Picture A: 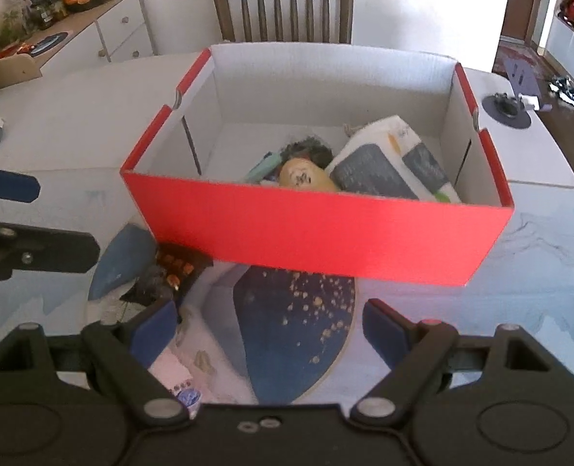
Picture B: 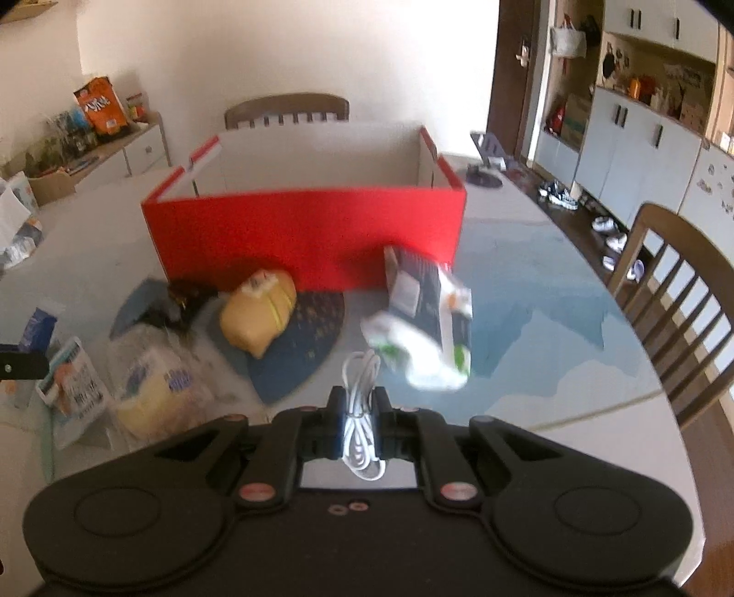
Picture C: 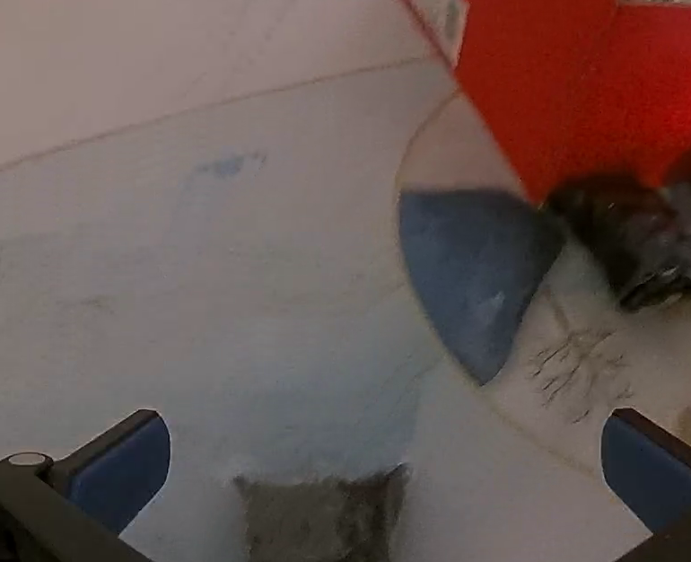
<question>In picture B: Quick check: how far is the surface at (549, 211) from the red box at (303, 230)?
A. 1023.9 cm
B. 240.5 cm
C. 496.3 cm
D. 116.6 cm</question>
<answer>B</answer>
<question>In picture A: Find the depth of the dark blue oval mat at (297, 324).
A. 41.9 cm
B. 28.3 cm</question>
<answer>B</answer>
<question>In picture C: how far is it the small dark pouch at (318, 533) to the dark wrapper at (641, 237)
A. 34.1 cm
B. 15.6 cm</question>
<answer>B</answer>
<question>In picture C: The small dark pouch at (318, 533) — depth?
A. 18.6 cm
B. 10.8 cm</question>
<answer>A</answer>
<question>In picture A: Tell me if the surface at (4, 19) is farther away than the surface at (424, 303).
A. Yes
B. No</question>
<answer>A</answer>
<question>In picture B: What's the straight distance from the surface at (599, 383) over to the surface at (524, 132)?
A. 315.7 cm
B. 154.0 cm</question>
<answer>A</answer>
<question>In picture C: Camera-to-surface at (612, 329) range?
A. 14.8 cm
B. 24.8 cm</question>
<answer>B</answer>
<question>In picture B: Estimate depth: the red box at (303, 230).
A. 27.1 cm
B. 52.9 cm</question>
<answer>A</answer>
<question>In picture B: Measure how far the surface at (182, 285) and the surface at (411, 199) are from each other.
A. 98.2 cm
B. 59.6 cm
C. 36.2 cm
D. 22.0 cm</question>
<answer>D</answer>
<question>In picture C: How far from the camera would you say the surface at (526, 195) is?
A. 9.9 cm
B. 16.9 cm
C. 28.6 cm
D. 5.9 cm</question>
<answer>C</answer>
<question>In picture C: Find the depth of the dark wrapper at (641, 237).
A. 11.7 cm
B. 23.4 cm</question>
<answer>B</answer>
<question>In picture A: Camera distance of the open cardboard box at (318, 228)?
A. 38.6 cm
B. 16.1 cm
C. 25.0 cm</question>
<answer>C</answer>
